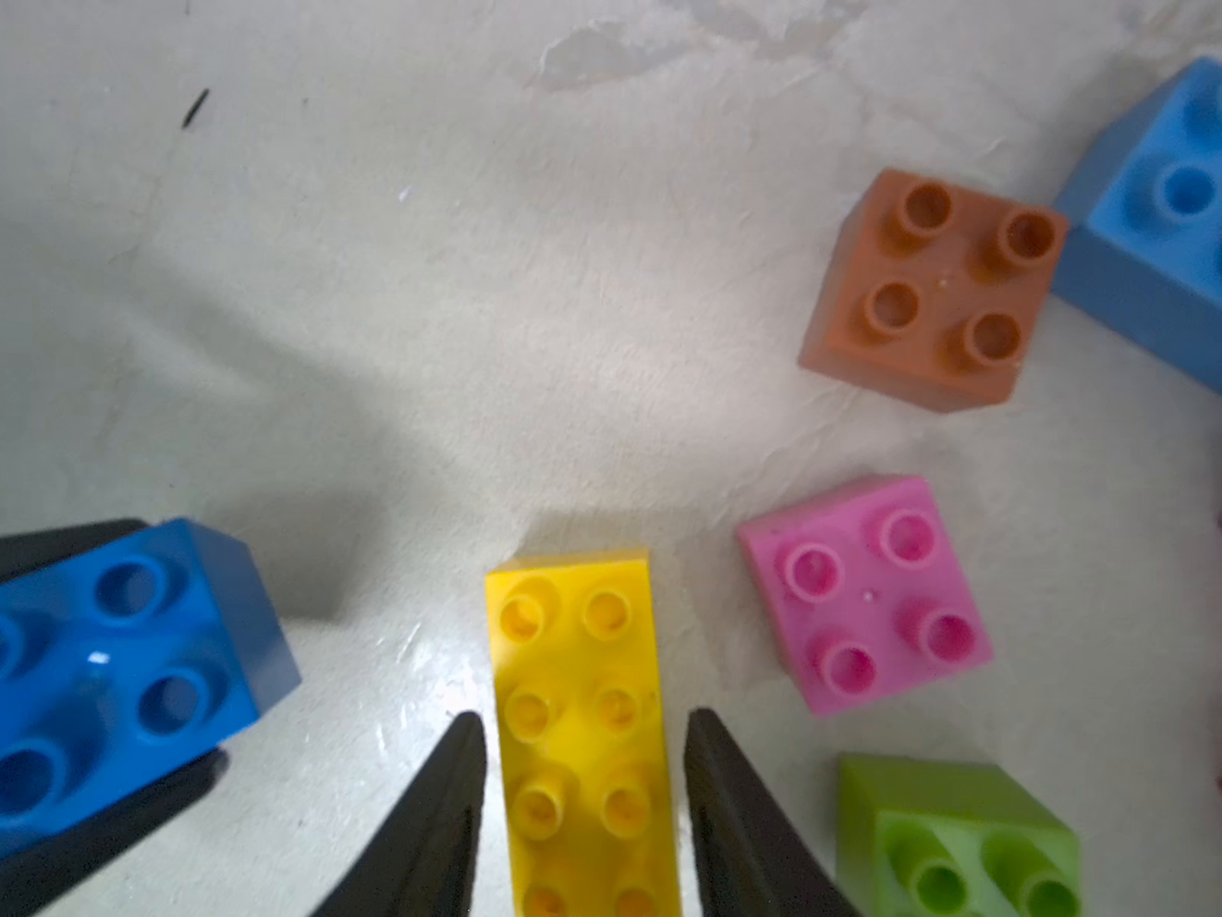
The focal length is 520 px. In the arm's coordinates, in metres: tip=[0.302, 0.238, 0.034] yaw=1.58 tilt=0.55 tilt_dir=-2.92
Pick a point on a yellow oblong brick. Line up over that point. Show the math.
Yellow oblong brick: at (580, 636)
Spot straight below the gripper: (588, 748)
Gap right in the image ~ -0.002 m
Gap up in the image ~ 0.019 m
Image right, in the arm's axes = (cos(yaw), sin(yaw)) = (cos(1.58), sin(1.58)) = (-0.009, 1.000)
Image up, in the arm's axes = (-sin(yaw), cos(yaw)) = (-1.000, -0.009)
Move = gap right * image right + gap up * image up = -0.002 * (-0.009, 1.000) + 0.019 * (-1.000, -0.009) = (-0.019, -0.002) m
Goal = tip + move = (0.302, 0.238) + (-0.019, -0.002) = (0.283, 0.236) m
Distance to move = sqrt((-0.019)**2 + (-0.002)**2) = 0.019 m
Lined up already (within 0.02 m)? 0.019 < 0.02, so yes
